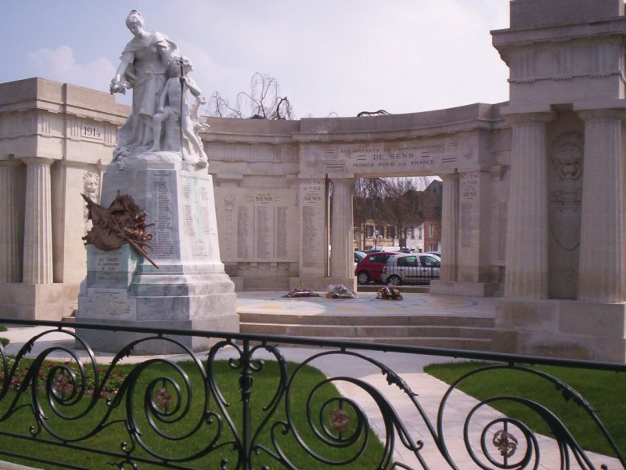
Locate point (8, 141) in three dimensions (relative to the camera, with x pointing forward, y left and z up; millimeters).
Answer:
(17005, 7686, 2364)

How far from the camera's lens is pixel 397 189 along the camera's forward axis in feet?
159

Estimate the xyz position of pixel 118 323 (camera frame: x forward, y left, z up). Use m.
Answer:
(11.61, 3.35, -1.53)

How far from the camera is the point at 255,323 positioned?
44.8ft

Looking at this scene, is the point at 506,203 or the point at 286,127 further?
the point at 286,127

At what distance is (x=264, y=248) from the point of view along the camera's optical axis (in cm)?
2096

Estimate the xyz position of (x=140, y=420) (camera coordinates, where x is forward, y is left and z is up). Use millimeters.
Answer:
(7228, 1853, -1987)

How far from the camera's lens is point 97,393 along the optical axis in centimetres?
458

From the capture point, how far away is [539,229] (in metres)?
11.2

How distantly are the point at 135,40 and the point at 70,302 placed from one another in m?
7.61

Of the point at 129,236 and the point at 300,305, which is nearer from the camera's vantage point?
the point at 129,236

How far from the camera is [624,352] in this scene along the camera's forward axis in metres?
10.4

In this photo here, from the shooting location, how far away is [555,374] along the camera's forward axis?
30.4 feet

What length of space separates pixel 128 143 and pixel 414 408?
761cm

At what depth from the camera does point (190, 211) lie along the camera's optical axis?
1223 cm

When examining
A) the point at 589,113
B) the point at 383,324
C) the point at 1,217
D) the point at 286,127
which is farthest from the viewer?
the point at 286,127

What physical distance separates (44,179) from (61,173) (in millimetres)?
480

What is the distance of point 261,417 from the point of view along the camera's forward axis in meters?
7.24

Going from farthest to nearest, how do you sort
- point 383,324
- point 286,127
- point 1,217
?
point 286,127 → point 1,217 → point 383,324

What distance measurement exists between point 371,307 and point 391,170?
19.3ft

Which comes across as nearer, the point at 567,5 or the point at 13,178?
the point at 567,5

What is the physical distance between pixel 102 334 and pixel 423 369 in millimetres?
5584

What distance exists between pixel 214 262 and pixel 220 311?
966mm
